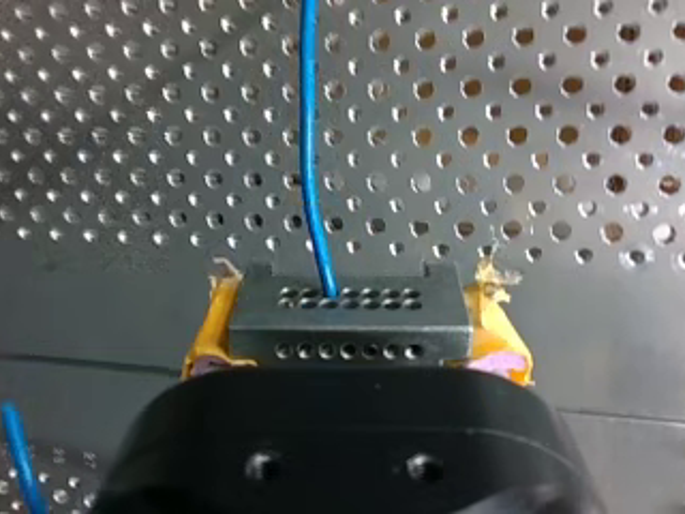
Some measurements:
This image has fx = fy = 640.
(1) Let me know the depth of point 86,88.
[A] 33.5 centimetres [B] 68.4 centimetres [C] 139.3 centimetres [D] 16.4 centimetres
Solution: A
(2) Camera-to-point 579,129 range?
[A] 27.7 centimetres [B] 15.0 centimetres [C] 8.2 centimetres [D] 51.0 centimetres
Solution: A
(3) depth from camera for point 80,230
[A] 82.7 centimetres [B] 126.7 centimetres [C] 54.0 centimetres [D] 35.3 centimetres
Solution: D
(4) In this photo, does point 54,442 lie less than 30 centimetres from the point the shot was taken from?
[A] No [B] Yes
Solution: A
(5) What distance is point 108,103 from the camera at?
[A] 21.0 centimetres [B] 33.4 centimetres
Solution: B
